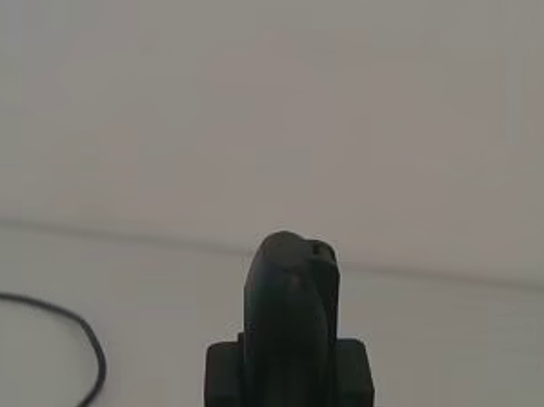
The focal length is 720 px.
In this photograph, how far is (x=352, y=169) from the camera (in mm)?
509

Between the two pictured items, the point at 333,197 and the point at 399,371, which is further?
the point at 333,197

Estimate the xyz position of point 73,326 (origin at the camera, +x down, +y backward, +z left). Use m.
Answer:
(0.072, -0.415, 0.117)

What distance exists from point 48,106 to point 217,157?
129 mm

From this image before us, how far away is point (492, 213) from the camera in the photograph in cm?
50.3

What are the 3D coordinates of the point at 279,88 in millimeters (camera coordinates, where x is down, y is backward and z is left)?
(-78, -491, -5)

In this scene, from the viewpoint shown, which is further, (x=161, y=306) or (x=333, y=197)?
(x=333, y=197)

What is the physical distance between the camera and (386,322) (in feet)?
1.425

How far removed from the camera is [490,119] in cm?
47.8

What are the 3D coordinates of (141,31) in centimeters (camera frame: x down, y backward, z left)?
(-11.6, -48.8, 8.9)

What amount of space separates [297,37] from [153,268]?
7.12 inches

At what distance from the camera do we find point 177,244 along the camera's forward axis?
518 mm

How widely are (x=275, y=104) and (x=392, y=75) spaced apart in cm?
8.1

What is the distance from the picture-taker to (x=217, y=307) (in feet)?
1.448

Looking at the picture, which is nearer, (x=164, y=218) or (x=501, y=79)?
(x=501, y=79)

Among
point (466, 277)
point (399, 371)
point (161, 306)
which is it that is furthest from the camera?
point (466, 277)

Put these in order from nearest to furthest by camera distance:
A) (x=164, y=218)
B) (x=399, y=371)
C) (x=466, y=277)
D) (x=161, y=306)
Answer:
(x=399, y=371)
(x=161, y=306)
(x=466, y=277)
(x=164, y=218)

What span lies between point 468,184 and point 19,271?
310mm

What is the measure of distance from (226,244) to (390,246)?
12.0 cm

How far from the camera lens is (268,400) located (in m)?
0.154

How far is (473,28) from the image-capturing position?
0.454 metres

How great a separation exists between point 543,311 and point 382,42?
0.199 m

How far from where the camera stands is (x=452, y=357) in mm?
406
